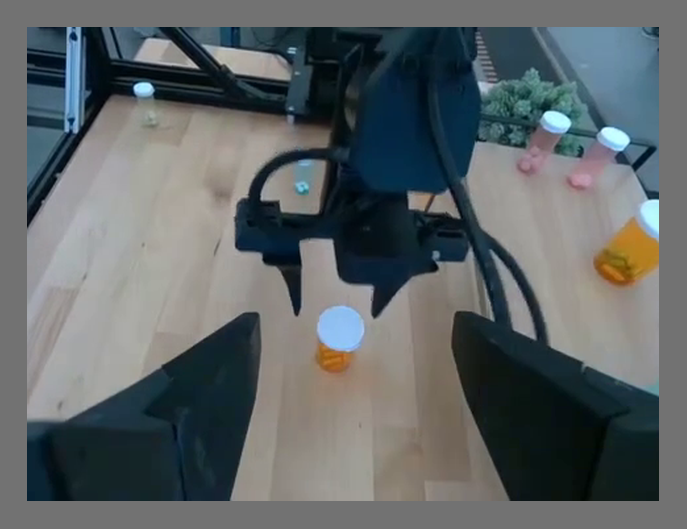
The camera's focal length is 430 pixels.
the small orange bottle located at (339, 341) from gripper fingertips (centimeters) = 30
